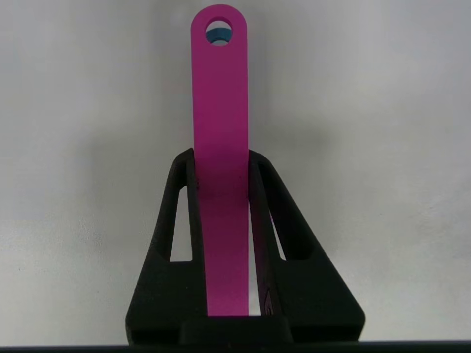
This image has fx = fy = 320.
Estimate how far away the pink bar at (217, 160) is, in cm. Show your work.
Physical size ≈ 1.9 cm
Edge pixels: (195, 161), (248, 159)
Size in the image = √((248 - 195)² + (161 - 159)²) = 53 px
Depth = focal length · physical size / size in the image = 320 · 1.9 / 53 = 11.5 cm
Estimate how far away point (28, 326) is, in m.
0.147
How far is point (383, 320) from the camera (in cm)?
14.5
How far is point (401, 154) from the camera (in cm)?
13.5
